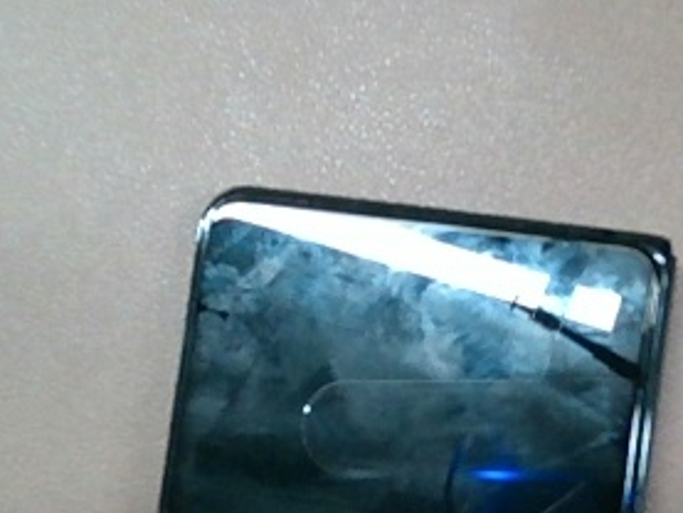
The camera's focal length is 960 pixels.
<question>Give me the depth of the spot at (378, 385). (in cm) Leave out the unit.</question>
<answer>14.5</answer>
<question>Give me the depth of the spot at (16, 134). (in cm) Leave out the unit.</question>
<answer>16.9</answer>
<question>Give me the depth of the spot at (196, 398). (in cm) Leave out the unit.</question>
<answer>15.0</answer>
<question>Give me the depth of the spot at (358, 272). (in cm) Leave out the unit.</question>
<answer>14.8</answer>
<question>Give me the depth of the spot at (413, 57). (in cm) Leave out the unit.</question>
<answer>15.9</answer>
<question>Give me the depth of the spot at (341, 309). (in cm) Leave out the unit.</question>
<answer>14.8</answer>
